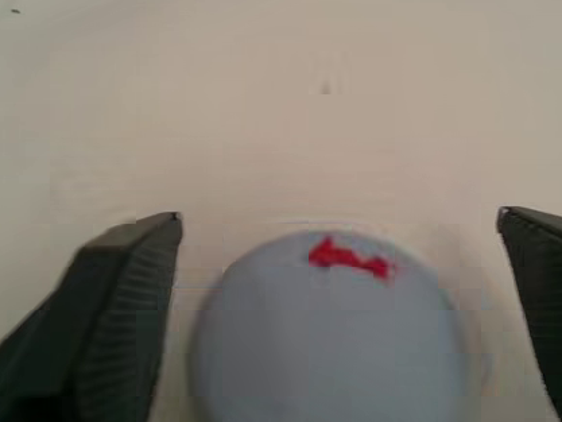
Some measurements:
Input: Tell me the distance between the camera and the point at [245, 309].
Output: 3.7 inches
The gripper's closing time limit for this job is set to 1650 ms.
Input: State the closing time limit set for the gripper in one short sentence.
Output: The gripper's closing time limit is 1650 ms.
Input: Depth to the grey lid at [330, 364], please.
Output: 3.3 inches
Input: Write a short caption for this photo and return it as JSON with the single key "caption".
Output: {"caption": "A round grey object with a red mark, seen between two dark gripper fingers"}
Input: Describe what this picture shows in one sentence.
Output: A round, grey-blue object with a small red mark near its top edge sits on a pale surface, with a dark gripper finger on either side.
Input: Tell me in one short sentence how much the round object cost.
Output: I can't tell its price from a photo.
